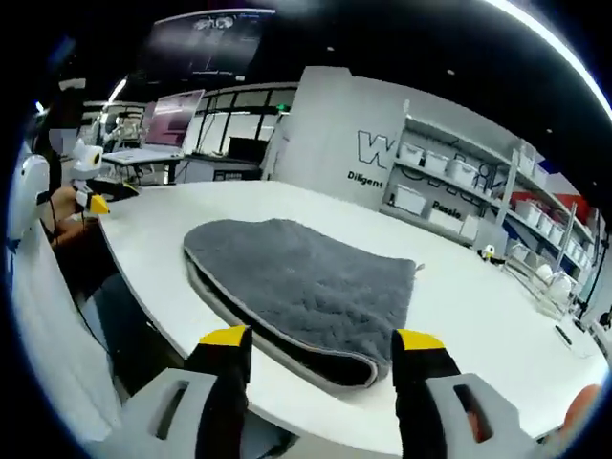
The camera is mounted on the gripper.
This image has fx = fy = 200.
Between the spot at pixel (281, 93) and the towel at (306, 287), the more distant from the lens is the spot at pixel (281, 93).
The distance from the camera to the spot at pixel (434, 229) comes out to two hundred sixteen centimetres.
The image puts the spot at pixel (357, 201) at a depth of two hundred eighty-nine centimetres.
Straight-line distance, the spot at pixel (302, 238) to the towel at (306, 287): eighteen centimetres.
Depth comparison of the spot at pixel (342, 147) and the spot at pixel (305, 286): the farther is the spot at pixel (342, 147).
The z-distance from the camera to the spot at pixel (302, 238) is forty-four centimetres.
